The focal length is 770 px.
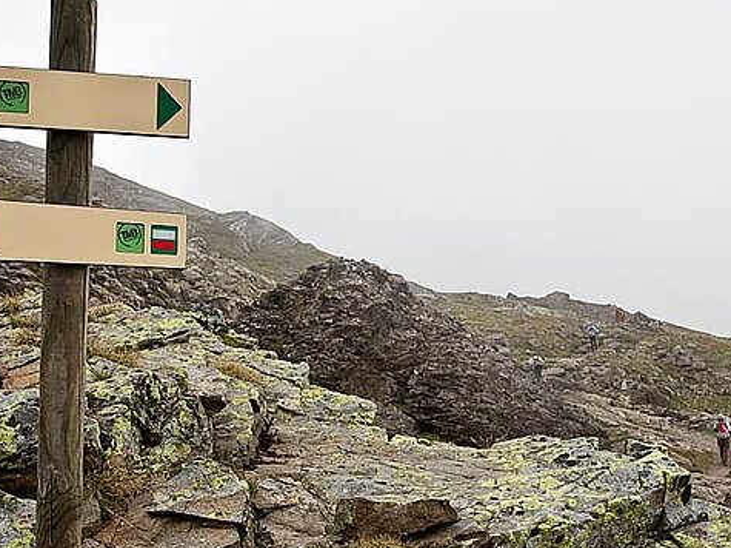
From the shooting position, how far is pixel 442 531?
1050cm

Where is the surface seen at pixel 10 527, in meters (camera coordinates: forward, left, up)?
(8.80, 3.89, -2.80)

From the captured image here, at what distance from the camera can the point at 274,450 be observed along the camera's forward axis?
45.5 feet

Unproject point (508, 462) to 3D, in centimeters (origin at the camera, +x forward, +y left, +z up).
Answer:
(1396, -265, -350)

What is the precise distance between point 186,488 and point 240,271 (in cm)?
3357

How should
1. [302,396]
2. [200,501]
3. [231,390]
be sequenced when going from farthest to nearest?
[302,396], [231,390], [200,501]

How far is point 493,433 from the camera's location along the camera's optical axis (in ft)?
68.7

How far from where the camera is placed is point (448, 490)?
473 inches

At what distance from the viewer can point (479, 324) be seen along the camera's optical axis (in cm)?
6079

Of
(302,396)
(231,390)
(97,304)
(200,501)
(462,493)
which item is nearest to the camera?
(200,501)

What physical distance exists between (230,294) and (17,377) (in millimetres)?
22958

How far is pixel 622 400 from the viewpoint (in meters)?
40.9

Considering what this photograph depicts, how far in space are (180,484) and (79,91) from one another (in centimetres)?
585

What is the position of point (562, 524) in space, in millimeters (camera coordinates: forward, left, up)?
(10579, -2792, -3554)

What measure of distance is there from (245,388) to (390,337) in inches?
397

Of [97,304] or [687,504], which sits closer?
[687,504]

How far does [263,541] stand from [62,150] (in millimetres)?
5748

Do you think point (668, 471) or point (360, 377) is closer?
point (668, 471)

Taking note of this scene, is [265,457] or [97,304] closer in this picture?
[265,457]

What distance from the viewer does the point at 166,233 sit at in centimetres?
639

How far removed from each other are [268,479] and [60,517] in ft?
19.4

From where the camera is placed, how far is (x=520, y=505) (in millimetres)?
11155

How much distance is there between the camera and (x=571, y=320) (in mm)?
68859
